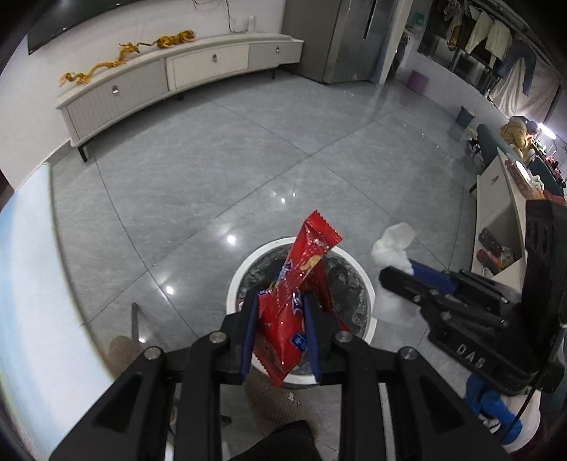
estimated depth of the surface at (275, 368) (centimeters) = 9
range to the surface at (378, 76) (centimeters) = 181
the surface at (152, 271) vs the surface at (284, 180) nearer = surface at (152, 271)
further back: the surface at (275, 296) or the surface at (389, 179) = surface at (389, 179)
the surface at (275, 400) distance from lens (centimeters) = 39
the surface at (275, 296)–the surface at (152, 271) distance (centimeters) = 61
